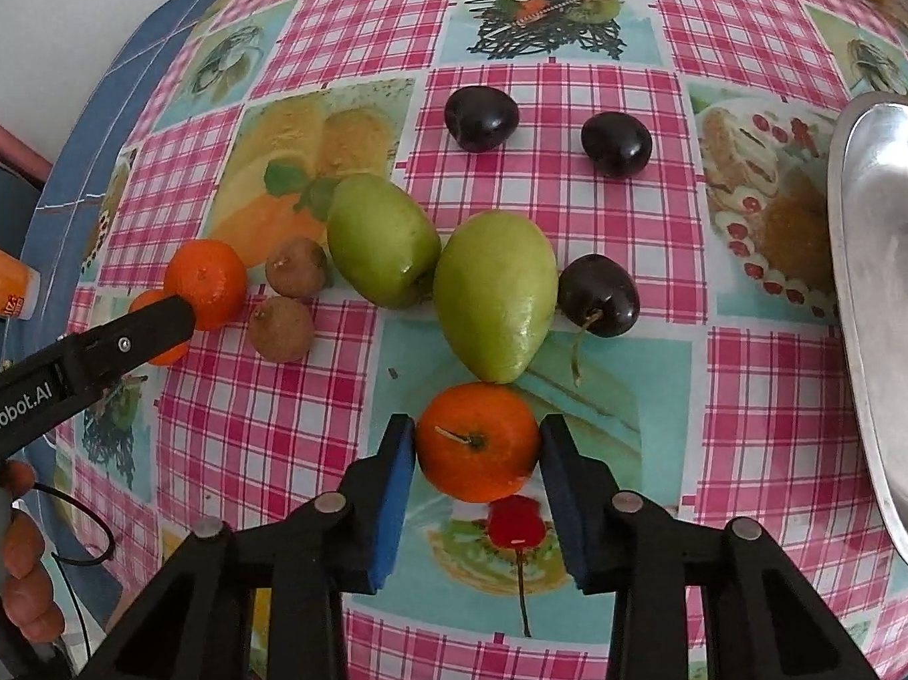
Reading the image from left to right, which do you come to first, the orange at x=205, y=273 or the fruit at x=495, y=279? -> the orange
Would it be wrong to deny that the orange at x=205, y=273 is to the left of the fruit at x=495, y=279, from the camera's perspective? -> yes
